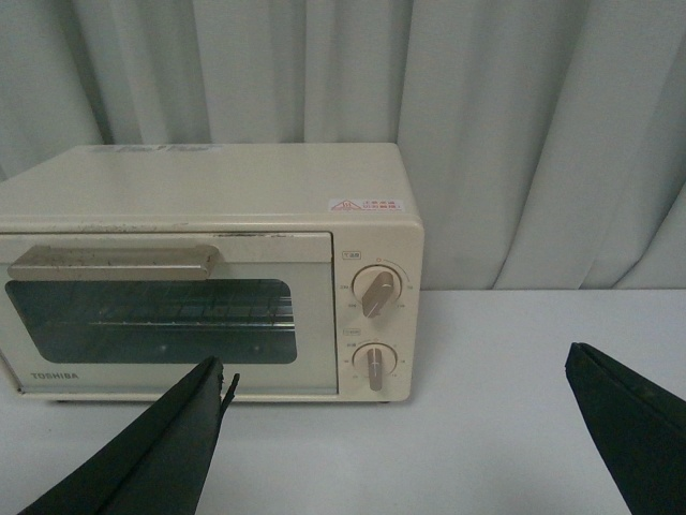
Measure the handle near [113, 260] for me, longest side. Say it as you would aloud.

Thirteen centimetres.

